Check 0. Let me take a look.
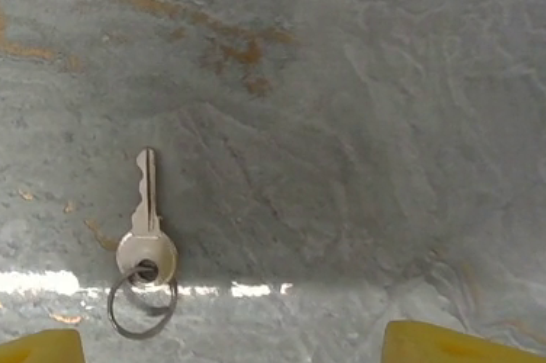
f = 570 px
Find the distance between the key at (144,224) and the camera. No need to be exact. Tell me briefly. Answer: 12 centimeters or so.
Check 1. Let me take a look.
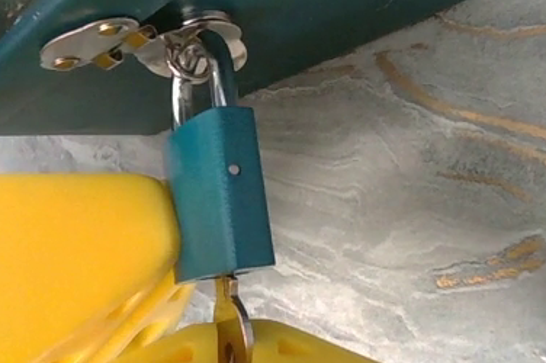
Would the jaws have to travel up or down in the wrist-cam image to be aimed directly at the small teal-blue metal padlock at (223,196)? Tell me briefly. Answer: Up, toward the small teal-blue metal padlock at (223,196).
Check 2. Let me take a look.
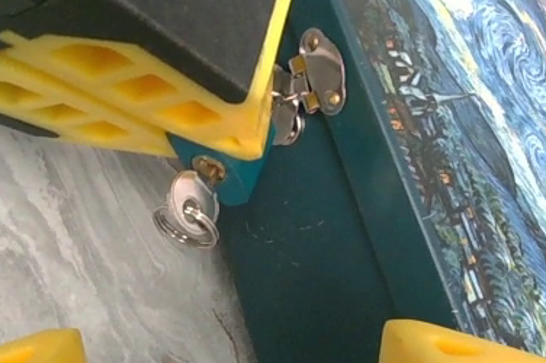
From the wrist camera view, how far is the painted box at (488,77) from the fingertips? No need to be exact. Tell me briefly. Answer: My estimate: 12 centimeters.
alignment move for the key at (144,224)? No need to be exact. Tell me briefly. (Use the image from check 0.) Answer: 2 centimeters to the left and 0 centimeters up should do it.
